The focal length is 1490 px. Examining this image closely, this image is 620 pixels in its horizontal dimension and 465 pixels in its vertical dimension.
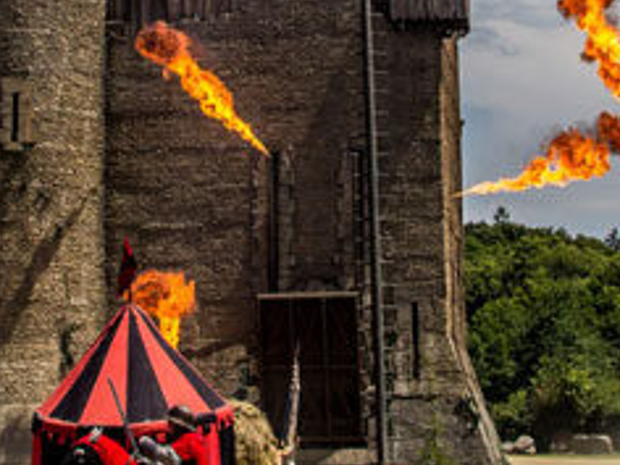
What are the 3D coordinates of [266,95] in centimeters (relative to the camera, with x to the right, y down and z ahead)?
(-86, -270, 2950)

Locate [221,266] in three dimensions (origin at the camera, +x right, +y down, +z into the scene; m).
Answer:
(-1.72, 0.66, 29.14)

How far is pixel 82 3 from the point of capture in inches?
1176

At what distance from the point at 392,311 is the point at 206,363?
3738 millimetres

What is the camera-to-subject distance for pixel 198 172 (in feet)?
97.0

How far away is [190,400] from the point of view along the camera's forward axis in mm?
16233

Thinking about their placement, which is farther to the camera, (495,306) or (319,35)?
(495,306)

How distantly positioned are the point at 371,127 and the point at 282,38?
15.3 metres

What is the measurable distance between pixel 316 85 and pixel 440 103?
2507 millimetres

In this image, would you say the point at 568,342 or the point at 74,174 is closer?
the point at 74,174

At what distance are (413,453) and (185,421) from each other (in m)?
16.7

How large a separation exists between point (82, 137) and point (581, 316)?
31.9m

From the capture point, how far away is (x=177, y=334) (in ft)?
95.2

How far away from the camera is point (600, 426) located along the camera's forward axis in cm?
4827

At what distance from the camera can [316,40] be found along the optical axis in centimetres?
2950

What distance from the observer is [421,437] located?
89.8ft

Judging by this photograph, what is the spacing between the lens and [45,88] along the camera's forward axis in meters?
29.1

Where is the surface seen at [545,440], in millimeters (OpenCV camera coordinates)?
(7547, 6662, 48209)

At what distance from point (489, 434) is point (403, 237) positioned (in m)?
4.03

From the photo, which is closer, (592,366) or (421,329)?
(421,329)

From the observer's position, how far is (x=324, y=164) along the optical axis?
95.8 feet
